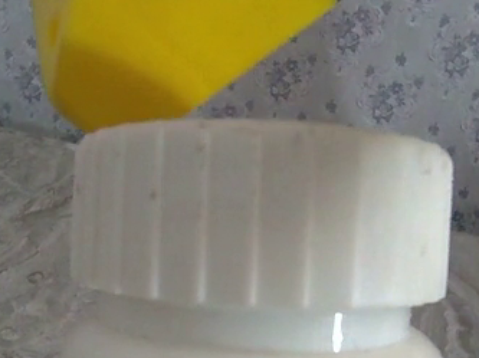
Operator: What is the longest measurement of the white ribbed cap @ (199, 212)? In cm, please. Answer in a sentence.
Robot: The longest side of the white ribbed cap @ (199, 212) is approximately 3.8 cm.
Operator: What's the grasp width for the white ribbed cap @ (199, 212)? In cm, please. Answer in a sentence.
Robot: The width across the white ribbed cap @ (199, 212) works out to 1.5 cm.
Operator: What's the distance to the white ribbed cap @ (199, 212) from the camera position? In cm, please. Answer in a sentence.
Robot: By my estimate, the white ribbed cap @ (199, 212) is 4.6 cm from the camera.
